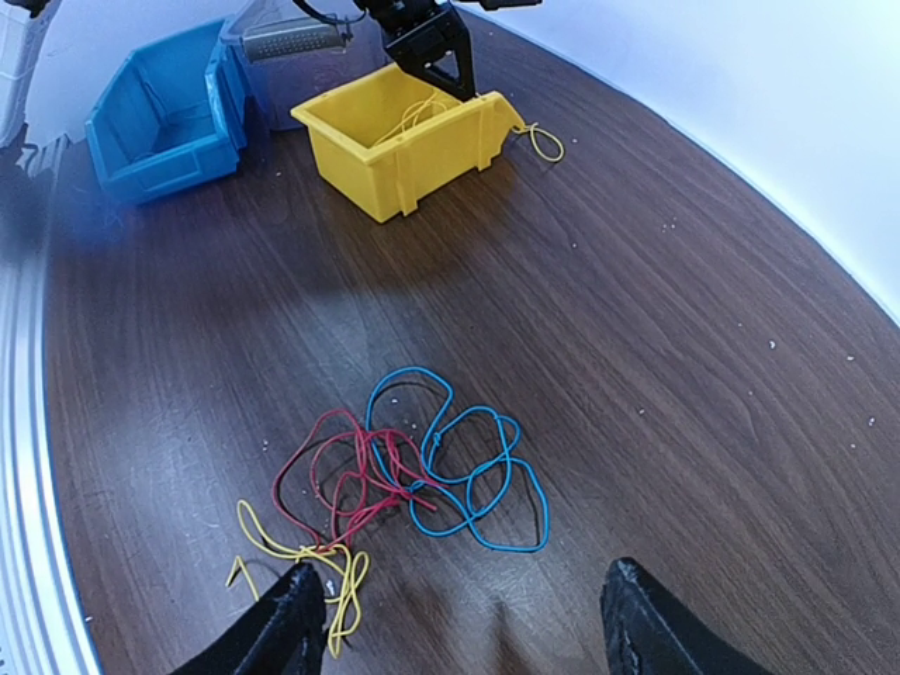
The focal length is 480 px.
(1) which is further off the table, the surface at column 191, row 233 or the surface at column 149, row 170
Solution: the surface at column 149, row 170
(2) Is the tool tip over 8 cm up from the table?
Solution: yes
